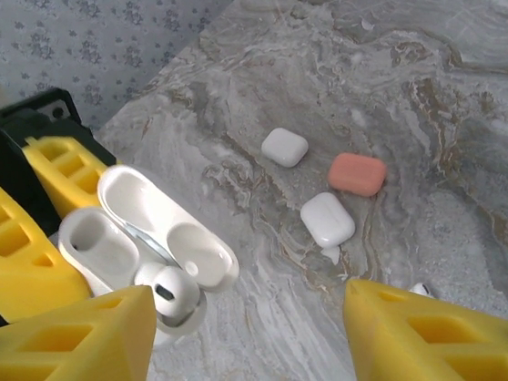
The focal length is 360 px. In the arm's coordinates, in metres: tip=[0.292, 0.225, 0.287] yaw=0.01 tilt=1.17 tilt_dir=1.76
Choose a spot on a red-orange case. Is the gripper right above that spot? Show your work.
Red-orange case: pixel (357, 174)
Spot straight below the gripper: below the picture
Error right in the picture ~ 0.027 m
Error up in the picture ~ 0.203 m
Picture right, in the arm's axes = (cos(yaw), sin(yaw)) = (cos(0.01), sin(0.01)) = (1.000, 0.010)
Picture up, in the arm's axes = (-sin(yaw), cos(yaw)) = (-0.010, 1.000)
Move = error right * picture right + error up * picture up = 0.027 * (1.000, 0.010) + 0.203 * (-0.010, 1.000) = (0.025, 0.203) m
New position = tip + move = (0.292, 0.225) + (0.025, 0.203) = (0.317, 0.428) m
Length of the move = sqrt(0.025**2 + 0.203**2) = 0.205 m
Lined up (within 0.02 m)? 0.205 >= 0.02, so no
